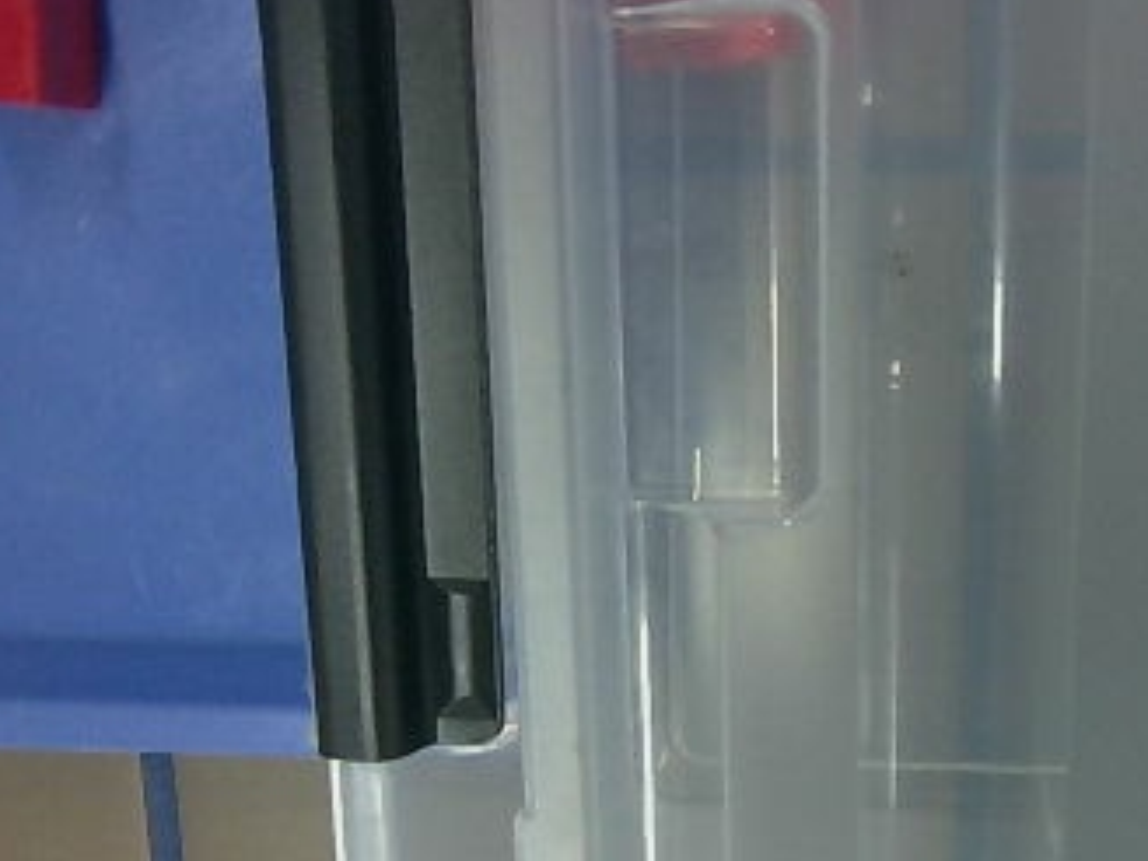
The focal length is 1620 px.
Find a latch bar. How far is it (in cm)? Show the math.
Position in the image: (369, 267)
Edge pixels: (281, 255), (480, 244)
Apparent size = √((480 − 281)² + (255 − 244)²) = 199 px
Actual size ≈ 3.2 cm
Depth = focal length × actual size ÷ apparent size = 1620 × 3.2 ÷ 199 = 26.1 cm
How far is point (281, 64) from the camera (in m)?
0.259
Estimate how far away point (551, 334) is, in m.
0.267
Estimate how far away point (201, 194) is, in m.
0.436
